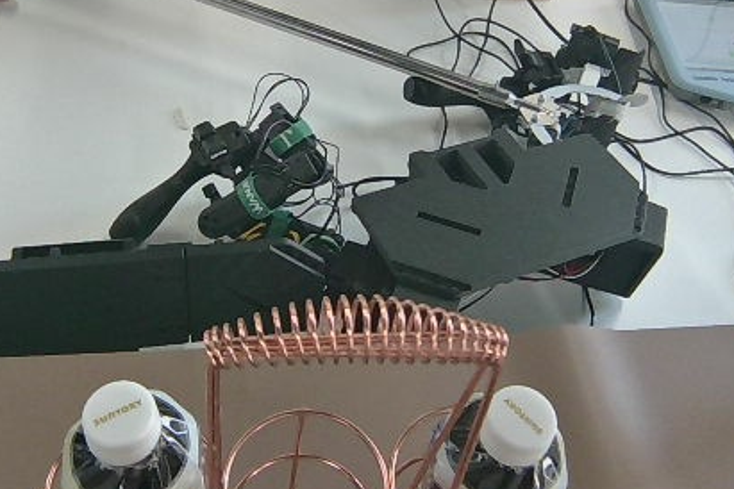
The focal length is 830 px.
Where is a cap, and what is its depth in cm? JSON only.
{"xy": [122, 414], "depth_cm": 32.6}
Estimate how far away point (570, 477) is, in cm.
55.3
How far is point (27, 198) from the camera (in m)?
0.791
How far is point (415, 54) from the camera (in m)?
0.987
